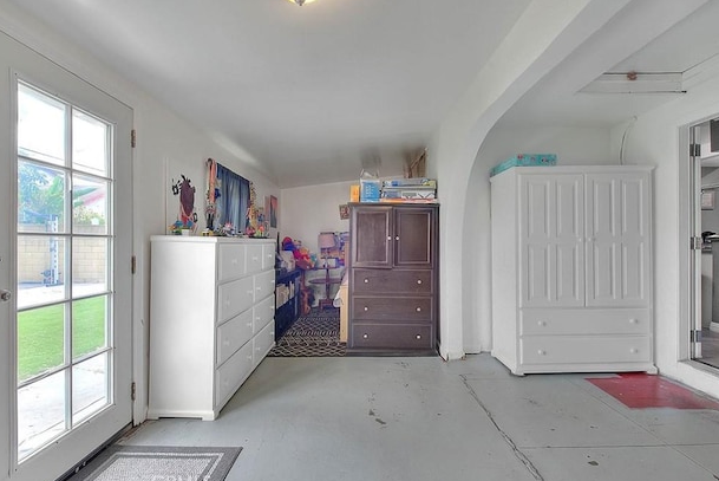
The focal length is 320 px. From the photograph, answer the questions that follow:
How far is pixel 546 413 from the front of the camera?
222 cm

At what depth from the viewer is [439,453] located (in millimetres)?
1794

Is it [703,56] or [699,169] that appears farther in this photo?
[699,169]

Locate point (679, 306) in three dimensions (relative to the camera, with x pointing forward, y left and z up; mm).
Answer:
(2679, -2748, -566)

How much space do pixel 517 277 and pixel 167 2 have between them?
300 cm

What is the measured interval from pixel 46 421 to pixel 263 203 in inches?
142

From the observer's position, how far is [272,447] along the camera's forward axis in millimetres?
1857

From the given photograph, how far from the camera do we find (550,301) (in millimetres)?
2813

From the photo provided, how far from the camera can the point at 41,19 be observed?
144 cm

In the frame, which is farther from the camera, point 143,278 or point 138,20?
point 143,278

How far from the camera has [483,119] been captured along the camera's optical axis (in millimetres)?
2373

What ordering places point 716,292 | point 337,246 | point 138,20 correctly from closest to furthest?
point 138,20
point 716,292
point 337,246

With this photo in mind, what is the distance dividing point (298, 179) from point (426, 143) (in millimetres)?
2308

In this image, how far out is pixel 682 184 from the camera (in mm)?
2663

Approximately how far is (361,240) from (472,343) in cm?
163

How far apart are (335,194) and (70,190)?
4.44m

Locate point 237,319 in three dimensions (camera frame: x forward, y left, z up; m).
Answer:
(2.55, 0.97, -0.63)

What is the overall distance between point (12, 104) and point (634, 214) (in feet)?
13.8

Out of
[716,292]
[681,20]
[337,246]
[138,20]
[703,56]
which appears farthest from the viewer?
[337,246]

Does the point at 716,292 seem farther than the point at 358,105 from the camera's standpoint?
Yes

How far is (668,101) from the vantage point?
271 cm

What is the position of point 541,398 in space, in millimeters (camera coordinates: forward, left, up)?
(2430, -1408, -1221)

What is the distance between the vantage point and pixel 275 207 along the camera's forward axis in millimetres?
5512
